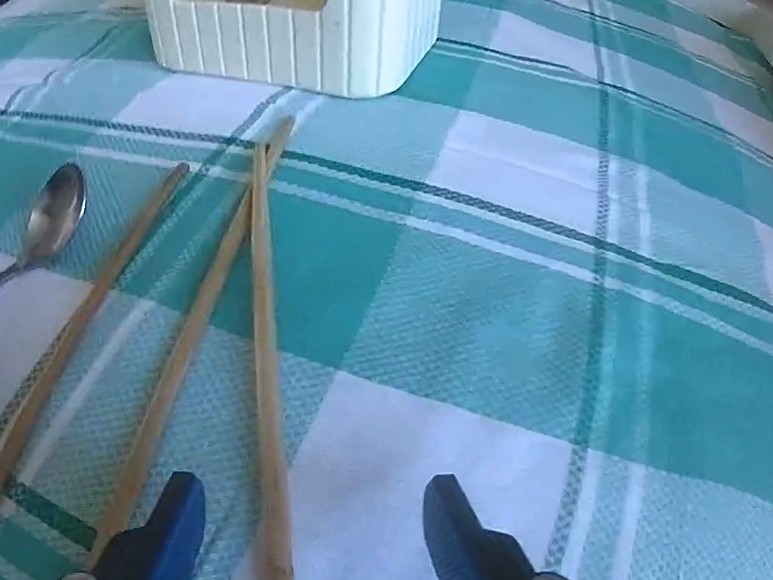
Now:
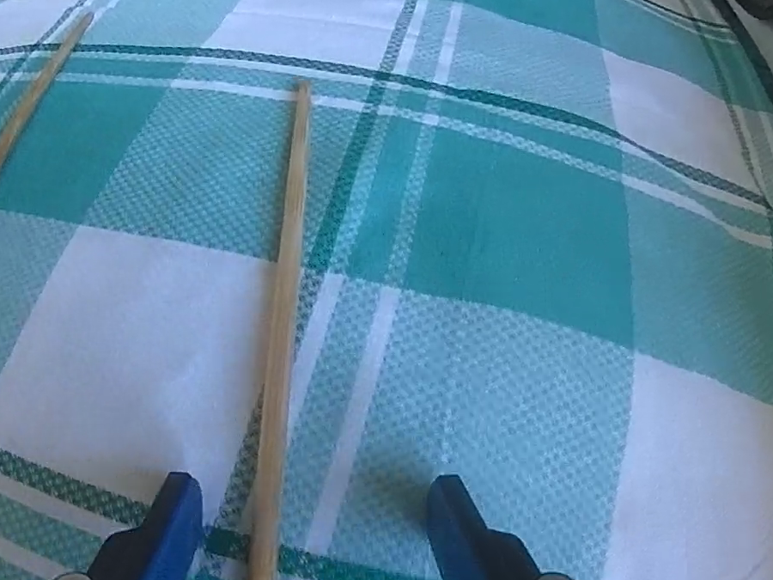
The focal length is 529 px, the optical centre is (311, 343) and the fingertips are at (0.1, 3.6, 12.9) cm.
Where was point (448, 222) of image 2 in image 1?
[673, 402]
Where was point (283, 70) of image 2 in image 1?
[514, 225]
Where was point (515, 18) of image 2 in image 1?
[687, 184]
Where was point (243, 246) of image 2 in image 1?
[516, 417]
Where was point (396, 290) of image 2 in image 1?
[642, 467]
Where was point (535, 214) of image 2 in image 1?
[730, 393]
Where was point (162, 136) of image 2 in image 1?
[412, 281]
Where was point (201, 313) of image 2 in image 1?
[488, 484]
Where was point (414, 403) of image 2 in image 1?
[658, 569]
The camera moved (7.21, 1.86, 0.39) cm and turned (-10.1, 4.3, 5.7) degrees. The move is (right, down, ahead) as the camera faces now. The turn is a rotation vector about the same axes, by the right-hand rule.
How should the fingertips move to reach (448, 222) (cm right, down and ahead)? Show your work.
Match in image 1: (673, 402)
Lens distortion: too large to triangulate
Depth by eye: about 15.8 cm
Right of the camera: about 4.3 cm
Down from the camera: about -3.8 cm
From the fingertips = (right, down, depth) - fingertips = (4.3, -3.8, 15.8) - (0.1, 3.6, 12.9) = (4.2, -7.4, 2.9) cm
Between the fingers? no
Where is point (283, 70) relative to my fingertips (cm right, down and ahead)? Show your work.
Match in image 1: (514, 225)
Lens distortion: too large to triangulate
Depth by eye: about 19.0 cm
Right of the camera: about -1.1 cm
Down from the camera: about -10.9 cm
From the fingertips = (right, down, depth) - fingertips = (-1.1, -10.9, 19.0) - (0.1, 3.6, 12.9) = (-1.2, -14.5, 6.1) cm
Between the fingers? no
